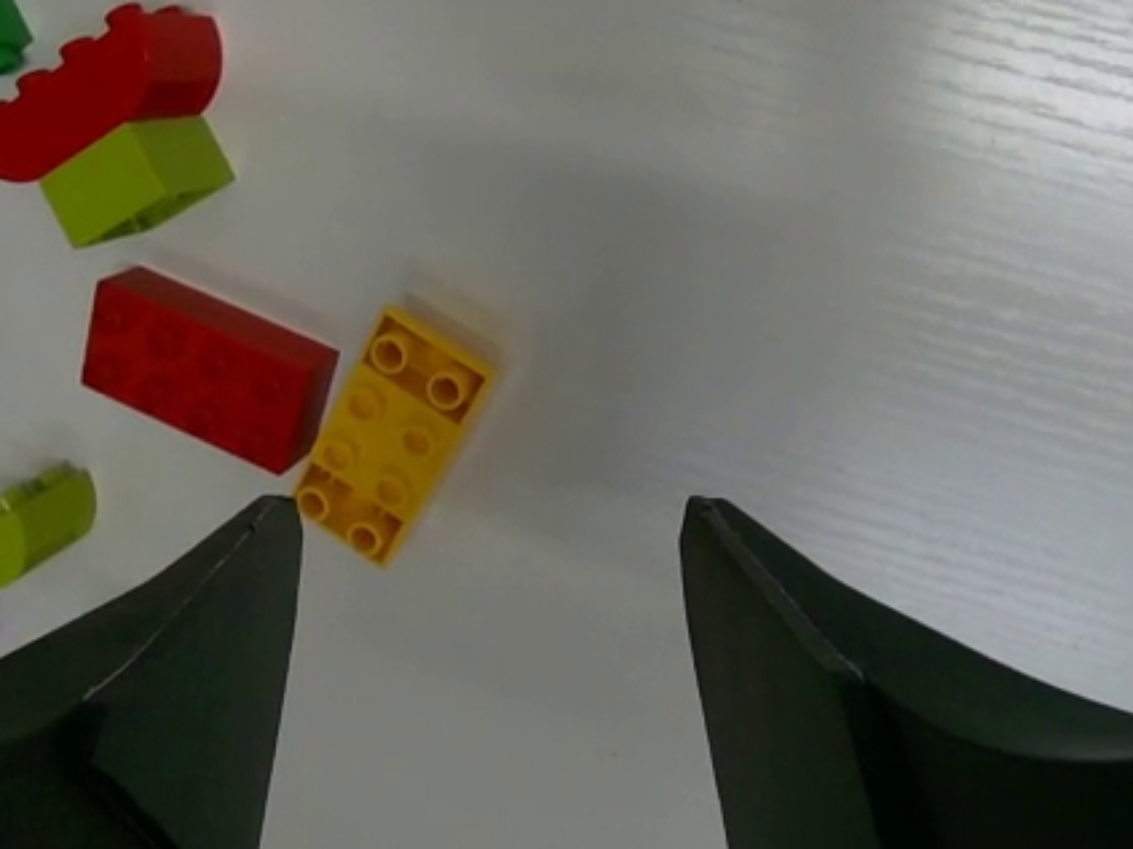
**The yellow lego at (395, 432): how wide? (in centimeters) Reply in plain English.**
I'd estimate 3.2 cm.

**For the log: distance between the red lego at (204, 370) and the yellow lego at (395, 432)? (in centimeters) Reply in plain English.**
I'd say 5.3 cm.

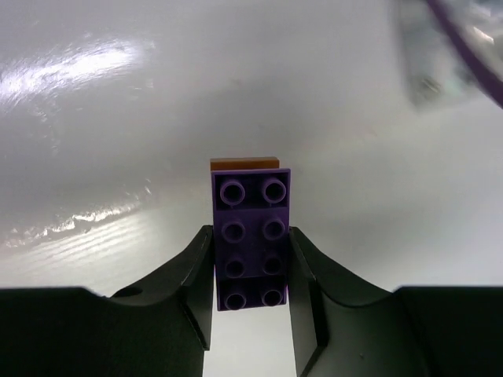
**The purple lego: how wide? (in centimeters) Reply in plain English.**
I'd estimate 3.0 cm.

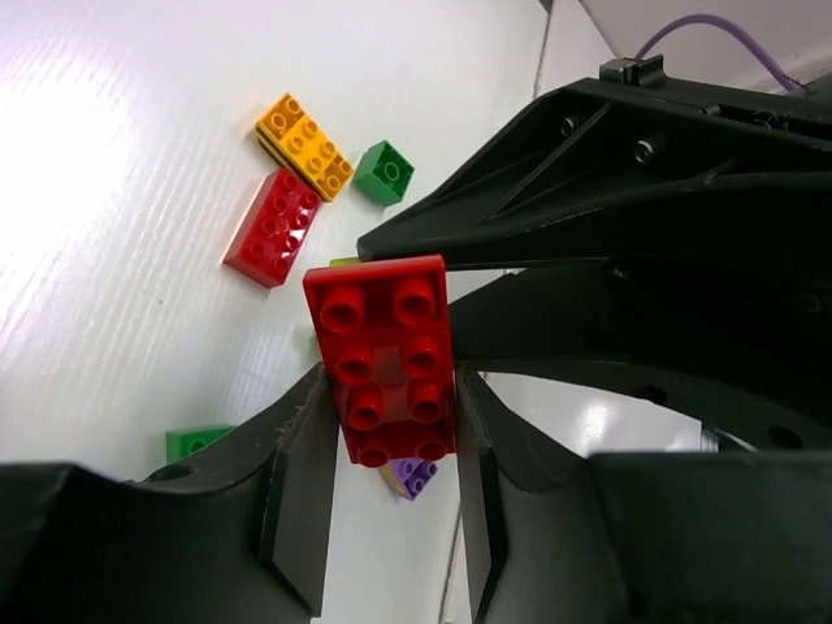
**The red brick: how wide? (in centimeters) Reply in plain English.**
I'd estimate 3.2 cm.

